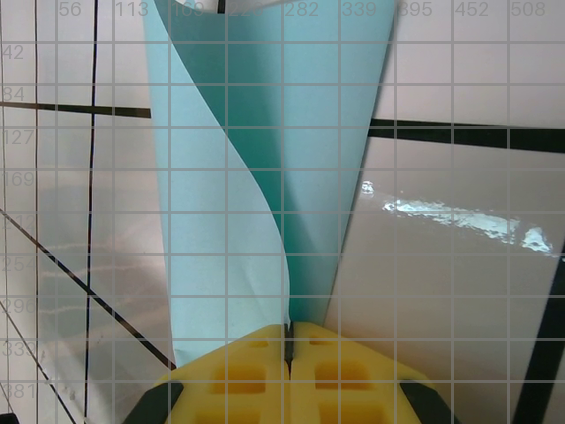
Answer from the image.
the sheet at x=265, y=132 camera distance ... 9.3 centimeters
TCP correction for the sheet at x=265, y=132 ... 0.7 centimeters left; 5.1 centimeters up
